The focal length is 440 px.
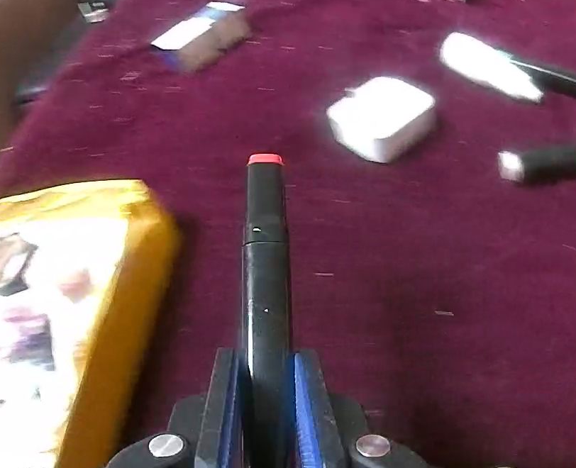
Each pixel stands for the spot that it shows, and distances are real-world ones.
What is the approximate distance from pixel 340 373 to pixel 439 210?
9.9 cm

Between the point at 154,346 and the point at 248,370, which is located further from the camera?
the point at 154,346

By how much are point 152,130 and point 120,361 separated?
0.700 ft

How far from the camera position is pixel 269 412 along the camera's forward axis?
0.105 metres

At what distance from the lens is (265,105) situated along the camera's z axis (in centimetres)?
31.7

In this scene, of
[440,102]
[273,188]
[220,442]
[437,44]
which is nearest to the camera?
[220,442]

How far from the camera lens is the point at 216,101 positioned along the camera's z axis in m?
0.342

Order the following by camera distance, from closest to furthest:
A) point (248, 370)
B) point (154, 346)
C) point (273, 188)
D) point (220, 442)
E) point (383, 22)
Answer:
point (220, 442)
point (248, 370)
point (273, 188)
point (154, 346)
point (383, 22)

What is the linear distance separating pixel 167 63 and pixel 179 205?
0.209 metres

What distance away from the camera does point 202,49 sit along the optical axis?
37.6cm

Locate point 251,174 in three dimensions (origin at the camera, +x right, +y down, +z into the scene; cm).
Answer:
(-1.3, -2.1, 15.4)

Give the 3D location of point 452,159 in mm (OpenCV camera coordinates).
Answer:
(95, -43, 236)

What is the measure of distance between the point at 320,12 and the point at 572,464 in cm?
39.7

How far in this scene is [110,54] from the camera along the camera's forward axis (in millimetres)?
489

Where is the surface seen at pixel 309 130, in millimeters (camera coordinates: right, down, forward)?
(15, -69, 286)

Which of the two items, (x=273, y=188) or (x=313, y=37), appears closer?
(x=273, y=188)

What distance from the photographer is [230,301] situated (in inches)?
9.07

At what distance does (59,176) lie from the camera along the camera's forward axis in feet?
1.205

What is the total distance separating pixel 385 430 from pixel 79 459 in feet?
0.476

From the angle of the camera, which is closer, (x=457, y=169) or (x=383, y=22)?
(x=457, y=169)

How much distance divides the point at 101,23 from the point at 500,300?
0.662 metres

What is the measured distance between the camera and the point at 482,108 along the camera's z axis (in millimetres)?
251

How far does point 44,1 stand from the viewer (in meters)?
1.277
